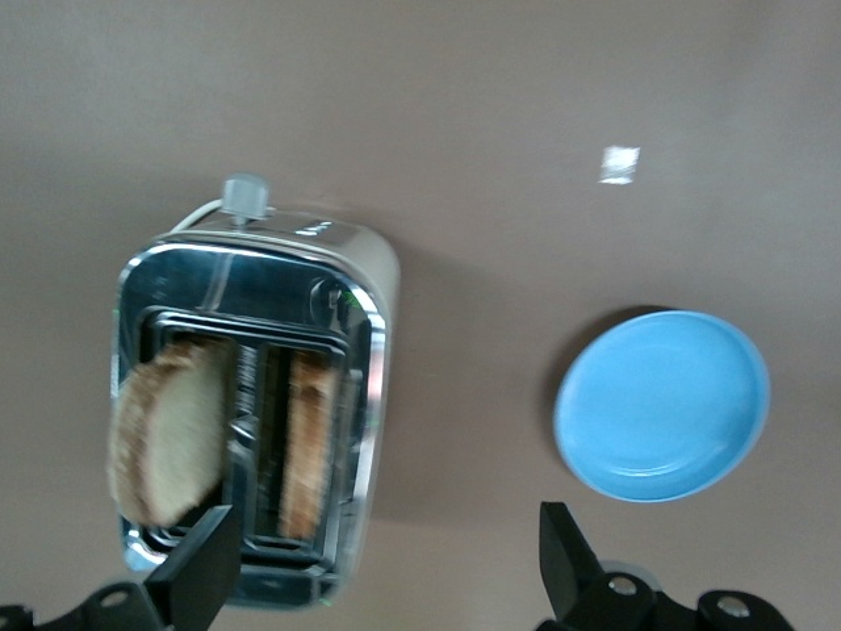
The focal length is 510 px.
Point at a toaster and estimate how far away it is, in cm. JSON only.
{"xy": [270, 281], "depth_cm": 27.0}
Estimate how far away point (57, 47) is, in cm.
39.5
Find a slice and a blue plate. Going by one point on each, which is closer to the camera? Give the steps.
Slice: pixel (167, 421), depth ≈ 26.0 cm
Blue plate: pixel (661, 408), depth ≈ 49.2 cm
Comparison: 26.0 < 49.2
Closer to the camera: slice
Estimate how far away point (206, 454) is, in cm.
30.5
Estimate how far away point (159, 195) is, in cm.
42.8
